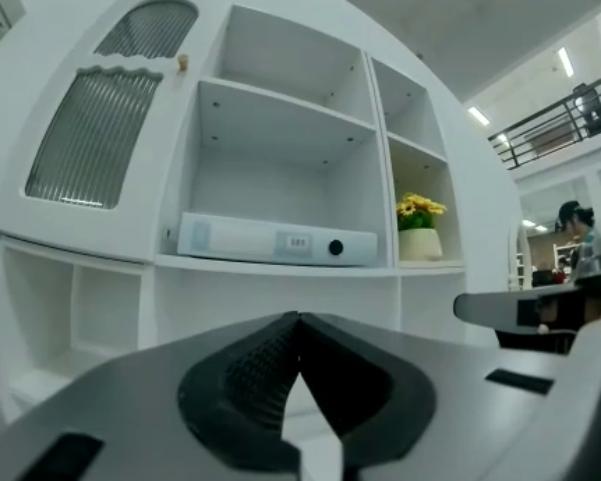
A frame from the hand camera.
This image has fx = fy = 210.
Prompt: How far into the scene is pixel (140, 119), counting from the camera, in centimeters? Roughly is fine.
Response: Estimated at 25 cm.

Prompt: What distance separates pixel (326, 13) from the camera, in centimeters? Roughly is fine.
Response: About 90 cm from the camera.

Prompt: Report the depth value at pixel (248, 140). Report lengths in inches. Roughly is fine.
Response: Roughly 20 in.

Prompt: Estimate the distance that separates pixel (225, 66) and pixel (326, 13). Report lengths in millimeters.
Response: Around 1053 mm, point to point.

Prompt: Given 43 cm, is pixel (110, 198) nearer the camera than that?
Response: yes

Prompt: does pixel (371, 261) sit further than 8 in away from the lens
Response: yes

